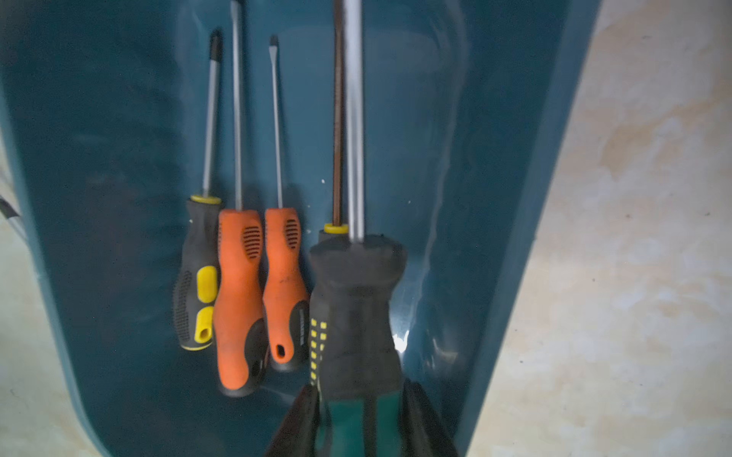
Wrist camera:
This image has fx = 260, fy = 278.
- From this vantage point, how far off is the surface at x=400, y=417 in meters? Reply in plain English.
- The depth is 0.075 meters.
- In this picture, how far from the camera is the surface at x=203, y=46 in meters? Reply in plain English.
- It's 0.126 meters away.
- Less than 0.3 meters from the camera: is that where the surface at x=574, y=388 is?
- Yes.
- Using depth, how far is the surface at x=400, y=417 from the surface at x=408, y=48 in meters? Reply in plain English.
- I get 0.131 meters.
